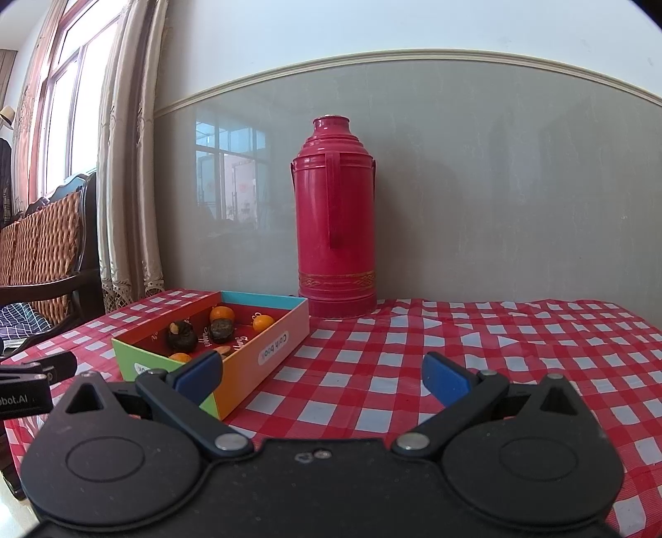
Operator: Depth order question: does the point at (571,174) come after the point at (247,390) going away from the camera?
Robot: yes
Operator: hey which is further back, the point at (464,83) or the point at (110,130)
Robot: the point at (110,130)
Operator: How far into the scene is the point at (328,357), counting from the camera?
Robot: 38.7 cm
Operator: What's the camera depth reading for the point at (124,82)?
Robot: 60.2 cm
Operator: what depth is the point at (386,215) at
Robot: 61.2 cm
Operator: Calculate the distance from the point at (386,215) to the point at (247,390).
Robot: 44.9 cm
Operator: Roughly how far is the point at (571,174) from the point at (464,83) in the actual scene?
Robot: 29.8 cm
